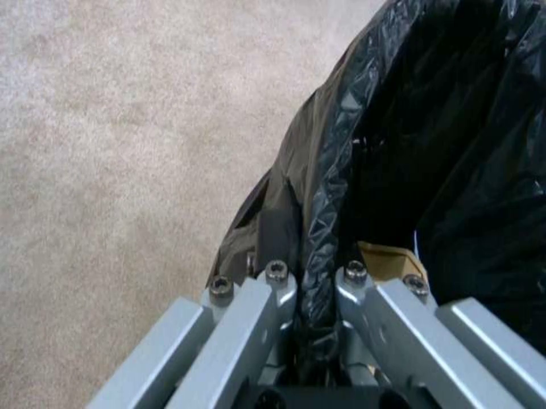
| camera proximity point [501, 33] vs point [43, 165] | Point [501, 33] |
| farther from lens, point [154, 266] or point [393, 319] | Point [154, 266] |
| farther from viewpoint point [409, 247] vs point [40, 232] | Point [40, 232] |
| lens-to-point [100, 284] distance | 43.9 centimetres |
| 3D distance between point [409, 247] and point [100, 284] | 44.5 centimetres |
